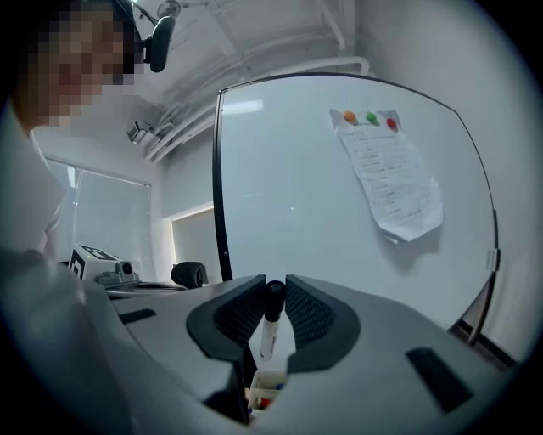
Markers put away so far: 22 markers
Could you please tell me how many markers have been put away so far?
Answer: So far, 22 markers have been put away.
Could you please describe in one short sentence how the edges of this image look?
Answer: The corners are dark and the view is curved, as with a fisheye lens.
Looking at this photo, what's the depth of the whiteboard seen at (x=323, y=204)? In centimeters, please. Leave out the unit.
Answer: 20.6
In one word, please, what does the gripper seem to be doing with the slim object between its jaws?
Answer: Holding.
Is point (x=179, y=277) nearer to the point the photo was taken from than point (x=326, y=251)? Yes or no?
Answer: no
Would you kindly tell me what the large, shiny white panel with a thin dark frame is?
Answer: A whiteboard.
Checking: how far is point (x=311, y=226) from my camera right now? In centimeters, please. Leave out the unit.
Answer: 20.4
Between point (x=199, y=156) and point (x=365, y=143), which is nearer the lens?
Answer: point (x=365, y=143)
